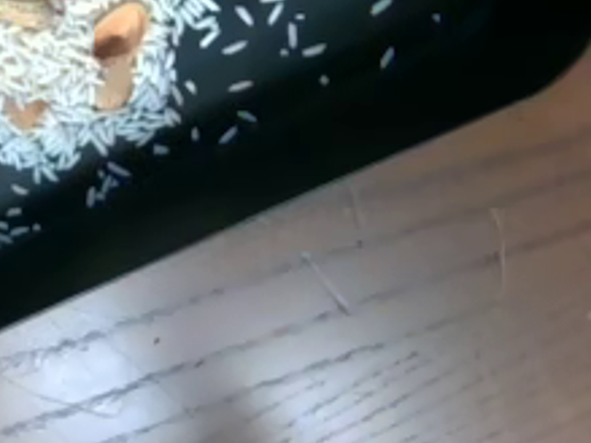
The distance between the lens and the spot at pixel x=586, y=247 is 28.5cm.
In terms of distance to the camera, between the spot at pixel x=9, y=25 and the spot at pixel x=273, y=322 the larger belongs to the spot at pixel x=273, y=322.
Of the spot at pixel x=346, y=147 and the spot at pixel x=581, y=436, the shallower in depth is the spot at pixel x=346, y=147.
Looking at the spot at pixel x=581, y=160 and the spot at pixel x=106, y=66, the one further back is the spot at pixel x=581, y=160.
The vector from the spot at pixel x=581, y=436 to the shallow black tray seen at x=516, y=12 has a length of 14.1cm.
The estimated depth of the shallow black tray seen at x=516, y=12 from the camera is 24.6cm.
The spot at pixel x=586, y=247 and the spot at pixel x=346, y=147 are 9.0cm apart.
